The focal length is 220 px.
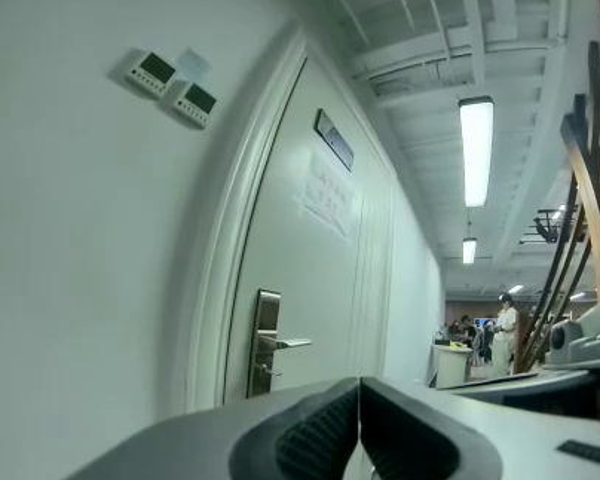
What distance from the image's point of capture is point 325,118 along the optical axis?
83.7 cm

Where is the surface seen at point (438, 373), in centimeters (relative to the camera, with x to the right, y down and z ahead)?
(188.0, 187.9, 238.4)

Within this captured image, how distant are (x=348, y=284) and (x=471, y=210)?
2528 millimetres

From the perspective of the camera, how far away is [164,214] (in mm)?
407

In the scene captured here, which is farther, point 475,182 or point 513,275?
point 513,275

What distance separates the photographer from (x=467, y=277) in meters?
3.544

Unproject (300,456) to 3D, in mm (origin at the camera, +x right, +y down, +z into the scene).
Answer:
(-4, 73, 57)

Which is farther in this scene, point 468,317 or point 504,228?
point 468,317

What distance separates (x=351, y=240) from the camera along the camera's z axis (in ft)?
3.085

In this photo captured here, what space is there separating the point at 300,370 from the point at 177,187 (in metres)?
0.581

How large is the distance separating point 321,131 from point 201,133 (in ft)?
1.572

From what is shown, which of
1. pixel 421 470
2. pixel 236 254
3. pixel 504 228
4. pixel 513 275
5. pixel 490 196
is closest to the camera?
pixel 421 470

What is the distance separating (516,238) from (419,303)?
203.7 centimetres

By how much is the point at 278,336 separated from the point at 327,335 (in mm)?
241

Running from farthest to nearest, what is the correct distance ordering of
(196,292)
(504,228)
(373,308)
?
1. (504,228)
2. (373,308)
3. (196,292)

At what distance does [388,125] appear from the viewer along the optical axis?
5.191 feet

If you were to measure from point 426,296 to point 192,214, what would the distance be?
2.697 m

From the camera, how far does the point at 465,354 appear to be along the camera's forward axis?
2248 millimetres

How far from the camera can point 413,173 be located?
2091mm

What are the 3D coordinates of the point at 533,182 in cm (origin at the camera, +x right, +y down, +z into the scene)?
(201.1, -61.6, 131.3)

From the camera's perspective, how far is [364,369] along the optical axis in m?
0.943

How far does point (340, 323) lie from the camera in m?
0.825
